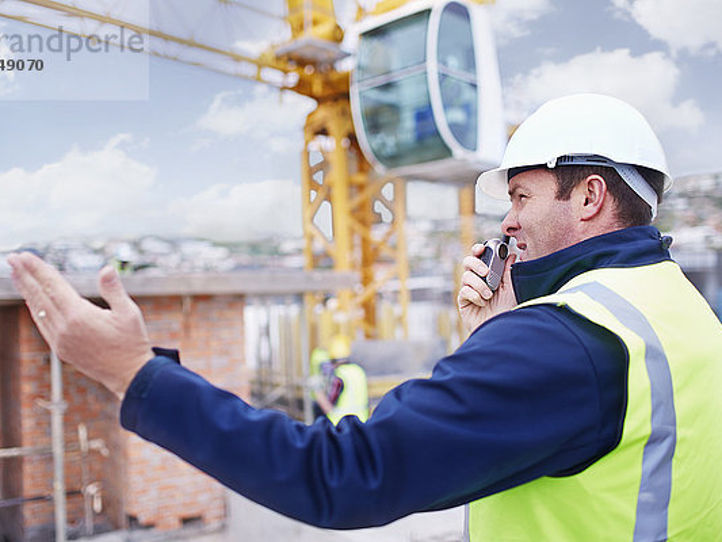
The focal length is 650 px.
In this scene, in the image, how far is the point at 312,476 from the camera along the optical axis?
0.95 metres

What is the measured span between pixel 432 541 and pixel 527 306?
425cm

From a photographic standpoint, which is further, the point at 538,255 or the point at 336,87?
the point at 336,87

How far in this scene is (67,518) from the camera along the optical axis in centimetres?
543

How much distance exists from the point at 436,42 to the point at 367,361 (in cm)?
712

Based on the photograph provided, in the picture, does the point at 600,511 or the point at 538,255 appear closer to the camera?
the point at 600,511

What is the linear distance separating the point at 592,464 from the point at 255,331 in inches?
493

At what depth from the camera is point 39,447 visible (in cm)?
471

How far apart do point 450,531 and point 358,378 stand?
2111 millimetres

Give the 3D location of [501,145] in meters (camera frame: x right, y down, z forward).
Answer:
(3.40, -3.02, 15.81)

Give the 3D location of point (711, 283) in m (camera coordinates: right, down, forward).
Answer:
(4.15, 0.15, 7.80)

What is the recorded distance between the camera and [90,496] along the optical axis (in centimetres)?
532

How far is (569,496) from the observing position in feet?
3.47

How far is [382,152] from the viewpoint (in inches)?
651

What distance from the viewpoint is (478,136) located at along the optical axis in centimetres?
1539

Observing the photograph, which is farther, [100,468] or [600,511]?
[100,468]

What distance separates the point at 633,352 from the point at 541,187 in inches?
16.8

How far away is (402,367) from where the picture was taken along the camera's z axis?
14.0 m

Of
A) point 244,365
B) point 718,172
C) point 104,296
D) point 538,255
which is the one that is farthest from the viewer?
point 244,365

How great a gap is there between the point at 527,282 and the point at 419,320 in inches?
720

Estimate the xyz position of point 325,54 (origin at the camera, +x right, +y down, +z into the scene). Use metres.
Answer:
(-0.92, -5.62, 16.97)

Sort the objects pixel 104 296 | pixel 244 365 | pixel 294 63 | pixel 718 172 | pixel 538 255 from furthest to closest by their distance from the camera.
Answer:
1. pixel 294 63
2. pixel 244 365
3. pixel 718 172
4. pixel 538 255
5. pixel 104 296

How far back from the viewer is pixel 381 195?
64.8 feet
